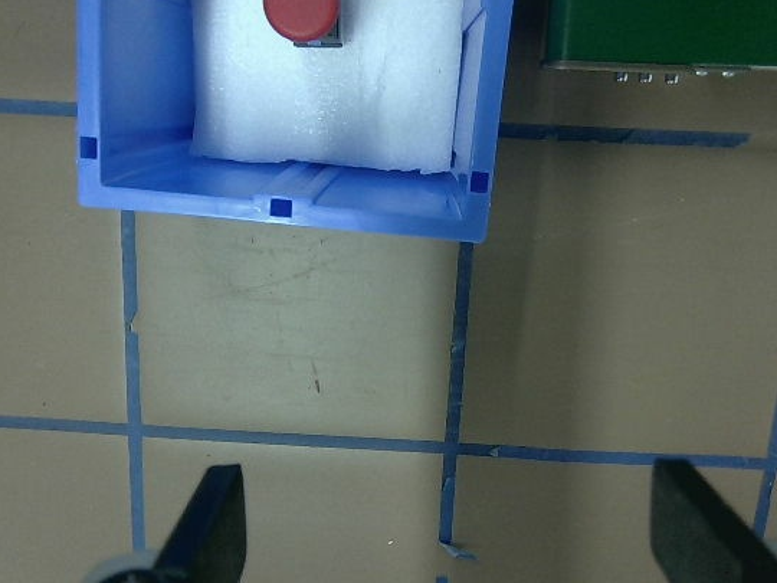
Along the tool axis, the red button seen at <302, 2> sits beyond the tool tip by 19 cm.
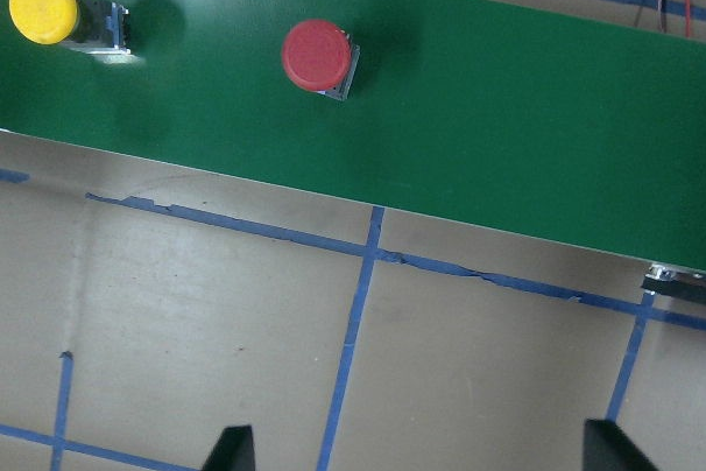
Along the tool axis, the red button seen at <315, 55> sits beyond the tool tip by 16 cm.
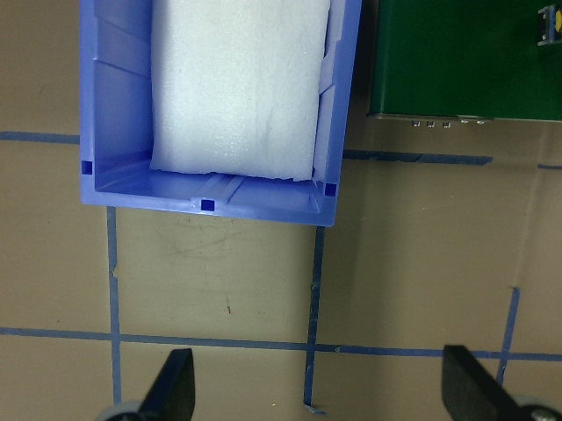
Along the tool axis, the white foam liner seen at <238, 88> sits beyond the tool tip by 26 cm.
